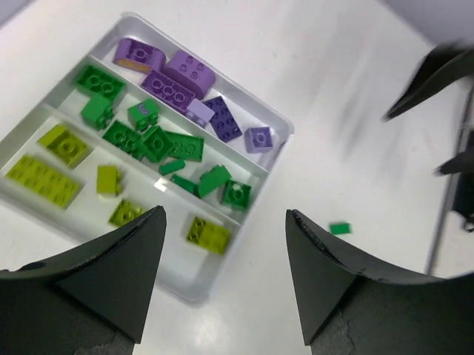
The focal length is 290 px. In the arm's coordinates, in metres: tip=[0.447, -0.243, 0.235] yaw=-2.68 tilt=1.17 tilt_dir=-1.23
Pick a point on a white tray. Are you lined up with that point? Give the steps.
White tray: at (188, 270)
Going straight down, the gripper lands at: (178, 240)
Gap right in the image ≈ 0.014 m
Gap up in the image ≈ -0.035 m
Image right, in the arm's axes = (cos(yaw), sin(yaw)) = (cos(-2.68), sin(-2.68)) = (-0.895, -0.445)
Image up, in the arm's axes = (-sin(yaw), cos(yaw)) = (0.445, -0.895)
Move = gap right × image right + gap up × image up = 0.014 × (-0.895, -0.445) + (-0.035) × (0.445, -0.895) = (-0.028, 0.025) m
Target = tip + move = (0.447, -0.243) + (-0.028, 0.025) = (0.419, -0.218) m
Distance to move = √((-0.028)² + 0.025²) = 0.038 m
Lined up (within 0.02 m)? 0.038 ≥ 0.02, so no
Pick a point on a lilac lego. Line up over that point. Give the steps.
Lilac lego: at (224, 125)
Going straight down, the gripper lands at: (178, 240)
Gap right in the image ≈ 0.049 m
Gap up in the image ≈ 0.154 m
Image right, in the arm's axes = (cos(yaw), sin(yaw)) = (cos(-2.68), sin(-2.68)) = (-0.895, -0.445)
Image up, in the arm's axes = (-sin(yaw), cos(yaw)) = (0.445, -0.895)
Move = gap right × image right + gap up × image up = 0.049 × (-0.895, -0.445) + 0.154 × (0.445, -0.895) = (0.025, -0.160) m
Target = tip + move = (0.447, -0.243) + (0.025, -0.160) = (0.472, -0.403) m
Distance to move = √(0.025² + (-0.160)²) = 0.162 m
Lined up already (within 0.02 m)? 0.162 ≥ 0.02, so no
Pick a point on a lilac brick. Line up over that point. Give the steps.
Lilac brick: at (185, 69)
Going straight down, the gripper lands at: (178, 240)
Gap right in the image ≈ -0.012 m (measured in the arm's xy plane; from this camera angle, the point appears right of the landing spot)
Gap up in the image ≈ 0.208 m
Image right, in the arm's axes = (cos(yaw), sin(yaw)) = (cos(-2.68), sin(-2.68)) = (-0.895, -0.445)
Image up, in the arm's axes = (-sin(yaw), cos(yaw)) = (0.445, -0.895)
Move = gap right × image right + gap up × image up = -0.012 × (-0.895, -0.445) + 0.208 × (0.445, -0.895) = (0.103, -0.181) m
Target = tip + move = (0.447, -0.243) + (0.103, -0.181) = (0.550, -0.424) m
Distance to move = √(0.103² + (-0.181)²) = 0.208 m
Lined up already (within 0.02 m)? 0.208 ≥ 0.02, so no
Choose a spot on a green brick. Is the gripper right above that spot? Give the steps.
Green brick: at (68, 148)
Going straight down, the gripper lands at: (178, 240)
Gap right in the image ≈ -0.133 m
Gap up in the image ≈ 0.095 m
Image right, in the arm's axes = (cos(yaw), sin(yaw)) = (cos(-2.68), sin(-2.68)) = (-0.895, -0.445)
Image up, in the arm's axes = (-sin(yaw), cos(yaw)) = (0.445, -0.895)
Move = gap right × image right + gap up × image up = -0.133 × (-0.895, -0.445) + 0.095 × (0.445, -0.895) = (0.161, -0.026) m
Target = tip + move = (0.447, -0.243) + (0.161, -0.026) = (0.608, -0.269) m
Distance to move = √(0.161² + (-0.026)²) = 0.163 m
Lined up (within 0.02 m)? 0.163 ≥ 0.02, so no
